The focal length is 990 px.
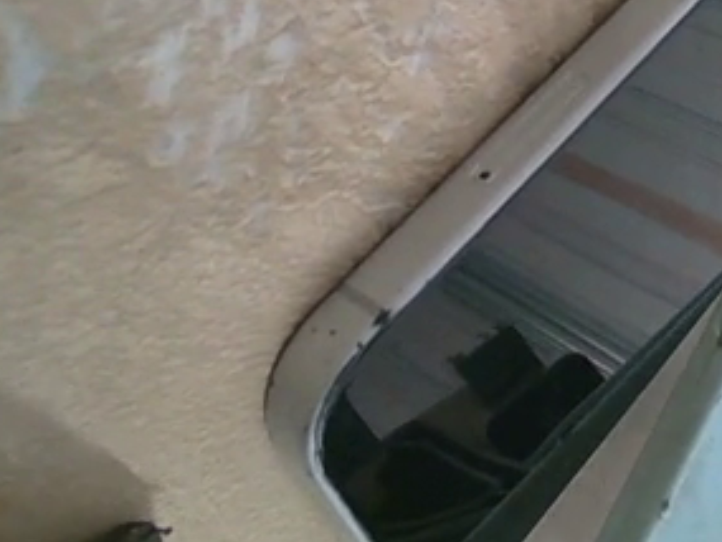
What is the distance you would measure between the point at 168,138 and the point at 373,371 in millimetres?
36

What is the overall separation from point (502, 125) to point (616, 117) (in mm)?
15

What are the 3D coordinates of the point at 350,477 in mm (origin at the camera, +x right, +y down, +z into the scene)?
(-1, 22, 110)

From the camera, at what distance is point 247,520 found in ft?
0.369

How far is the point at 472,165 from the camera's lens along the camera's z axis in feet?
0.355

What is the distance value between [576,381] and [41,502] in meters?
0.079

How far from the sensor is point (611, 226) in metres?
0.129

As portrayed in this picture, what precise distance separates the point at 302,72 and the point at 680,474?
0.118m

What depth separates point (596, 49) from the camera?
0.113m

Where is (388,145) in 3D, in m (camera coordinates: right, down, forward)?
(0.003, -0.013, 0.100)

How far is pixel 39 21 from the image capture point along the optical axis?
68 mm

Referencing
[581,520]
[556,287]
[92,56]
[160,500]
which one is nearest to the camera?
[92,56]

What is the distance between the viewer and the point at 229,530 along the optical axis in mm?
111

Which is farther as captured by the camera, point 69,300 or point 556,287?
point 556,287

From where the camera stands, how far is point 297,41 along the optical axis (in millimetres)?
85

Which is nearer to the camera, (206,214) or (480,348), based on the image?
(206,214)

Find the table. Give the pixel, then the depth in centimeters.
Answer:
[57, 1], 6.8 centimeters

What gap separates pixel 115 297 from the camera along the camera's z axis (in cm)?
8.3
